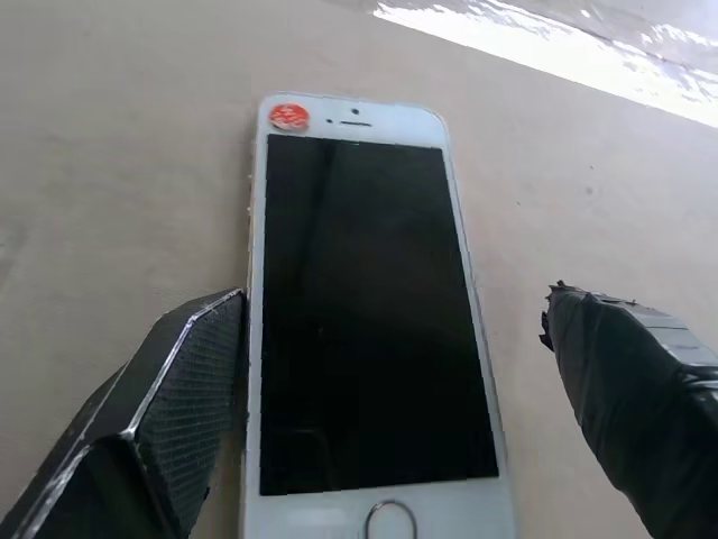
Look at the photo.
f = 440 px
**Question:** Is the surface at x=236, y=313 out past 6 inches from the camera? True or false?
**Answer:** False.

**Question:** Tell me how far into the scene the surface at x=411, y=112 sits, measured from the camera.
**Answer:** Roughly 14 centimeters.

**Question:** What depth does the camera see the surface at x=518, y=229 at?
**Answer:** Roughly 14 centimeters.

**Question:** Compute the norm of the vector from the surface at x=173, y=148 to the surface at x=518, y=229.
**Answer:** Roughly 10 centimeters.

